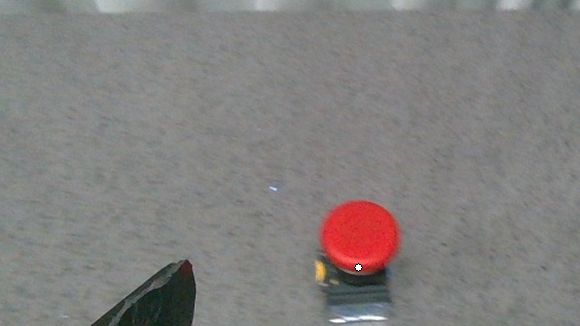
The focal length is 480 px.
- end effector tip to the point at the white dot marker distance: 11.5 centimeters
